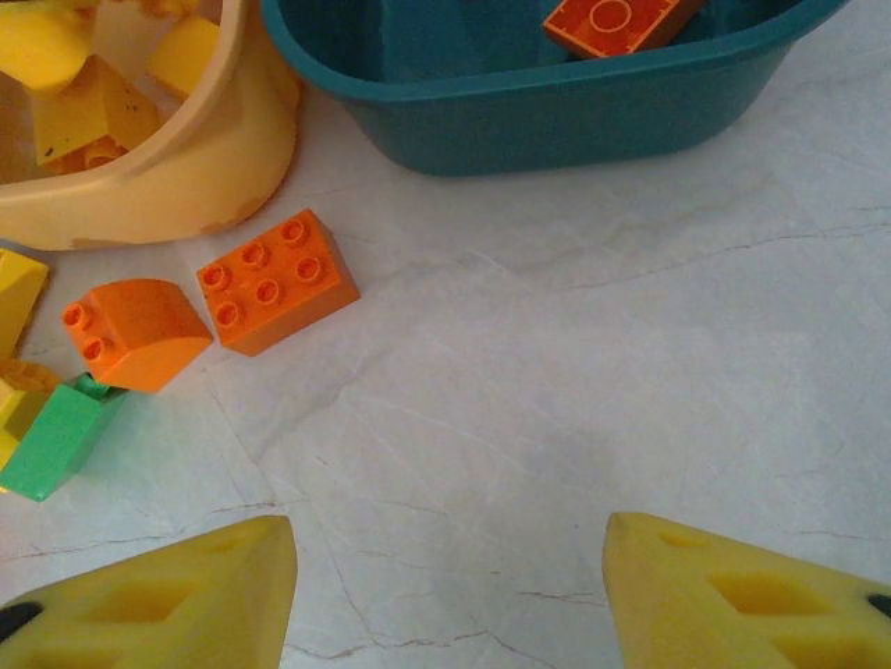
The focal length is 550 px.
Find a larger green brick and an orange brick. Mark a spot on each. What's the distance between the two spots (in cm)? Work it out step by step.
Larger green brick: pixel (66, 431), depth: about 18.0 cm
Orange brick: pixel (286, 279), depth: about 18.7 cm
Offset across the image: about 8.8 cm
Depth offset = 18.7 - 18.0 = 0.7 cm
Straight-line distance = sqrt(offset across the image^2 + depth offset^2) = sqrt(8.8^2 + 0.7^2) = 8.8 cm
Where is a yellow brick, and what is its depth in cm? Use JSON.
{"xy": [177, 63], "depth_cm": 21.9}
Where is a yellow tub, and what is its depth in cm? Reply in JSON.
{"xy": [217, 159], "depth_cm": 17.4}
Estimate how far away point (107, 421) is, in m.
0.200
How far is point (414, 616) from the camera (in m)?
0.171
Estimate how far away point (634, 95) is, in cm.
14.1
